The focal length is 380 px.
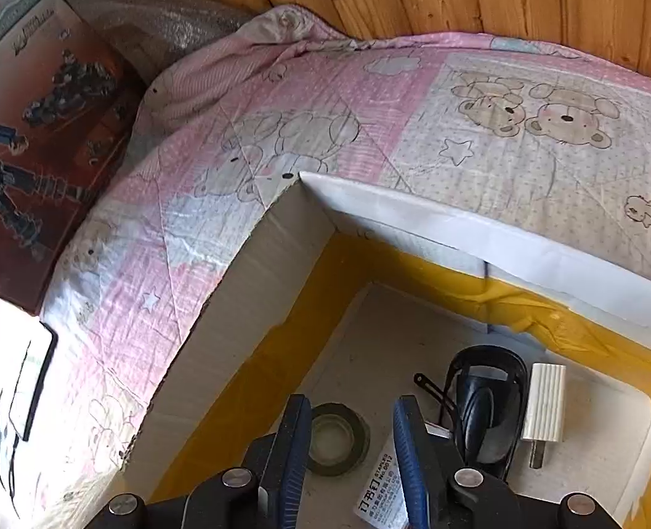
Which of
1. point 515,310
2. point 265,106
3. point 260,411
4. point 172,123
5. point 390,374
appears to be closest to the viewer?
point 515,310

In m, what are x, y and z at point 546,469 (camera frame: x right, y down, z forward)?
(0.127, 0.115, 0.167)

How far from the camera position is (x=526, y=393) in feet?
0.574

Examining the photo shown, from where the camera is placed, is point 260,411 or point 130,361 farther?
point 130,361

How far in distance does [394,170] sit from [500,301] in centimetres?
17.9

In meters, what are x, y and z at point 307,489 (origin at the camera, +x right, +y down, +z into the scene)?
(-0.014, 0.147, 0.217)

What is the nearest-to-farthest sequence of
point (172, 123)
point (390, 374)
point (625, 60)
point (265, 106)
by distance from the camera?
point (390, 374)
point (625, 60)
point (265, 106)
point (172, 123)

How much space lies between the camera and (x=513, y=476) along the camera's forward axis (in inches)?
6.81

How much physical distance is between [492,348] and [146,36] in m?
0.625

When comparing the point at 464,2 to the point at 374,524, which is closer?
the point at 374,524

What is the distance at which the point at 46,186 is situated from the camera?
0.478 m

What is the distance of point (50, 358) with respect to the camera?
0.418 meters

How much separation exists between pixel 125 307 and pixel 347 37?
436mm

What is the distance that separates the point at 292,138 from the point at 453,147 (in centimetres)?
17.3

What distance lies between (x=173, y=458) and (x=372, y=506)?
113 millimetres

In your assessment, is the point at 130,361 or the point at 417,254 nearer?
the point at 417,254

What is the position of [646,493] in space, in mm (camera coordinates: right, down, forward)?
(165, 113, 113)

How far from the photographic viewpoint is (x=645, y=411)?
0.153 meters

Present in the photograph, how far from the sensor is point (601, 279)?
4.08 inches

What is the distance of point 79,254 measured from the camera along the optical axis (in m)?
0.474

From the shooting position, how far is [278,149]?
391mm

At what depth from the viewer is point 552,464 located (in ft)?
0.547

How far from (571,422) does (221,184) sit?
38.9 centimetres
